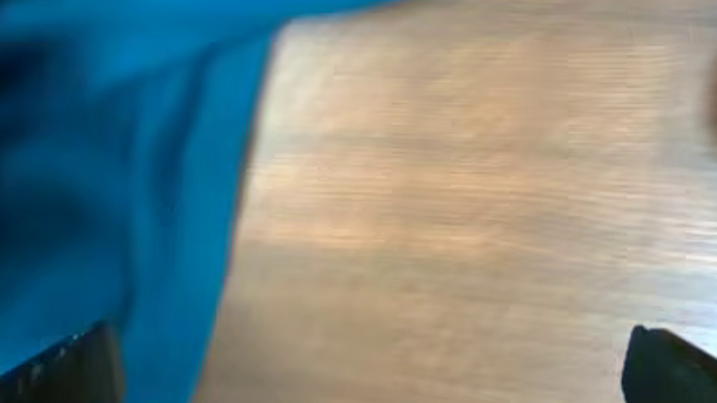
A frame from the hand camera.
The side of the gripper that the blue fabric at [39, 44] is on is the left.
The forward offset of the blue fabric at [39, 44] from the gripper's fingertips along the tool axis is 20.8 cm.
